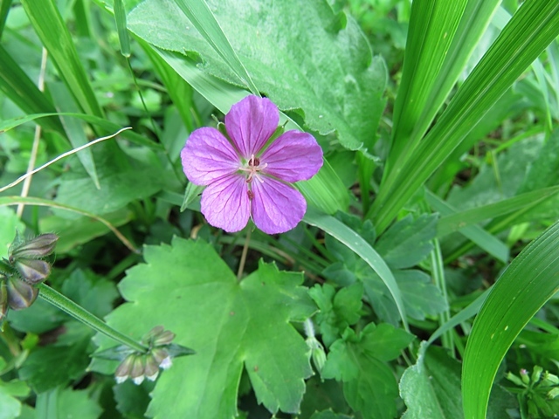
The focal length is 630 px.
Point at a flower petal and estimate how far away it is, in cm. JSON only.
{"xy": [293, 157], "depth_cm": 14.0}
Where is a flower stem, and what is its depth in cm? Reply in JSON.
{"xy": [86, 317], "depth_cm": 13.0}
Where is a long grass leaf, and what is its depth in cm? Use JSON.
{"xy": [360, 250], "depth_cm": 15.2}
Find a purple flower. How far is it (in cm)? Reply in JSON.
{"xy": [251, 169], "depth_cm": 14.9}
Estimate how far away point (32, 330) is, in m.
0.176
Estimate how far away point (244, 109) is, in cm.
13.4
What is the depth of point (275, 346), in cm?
15.8
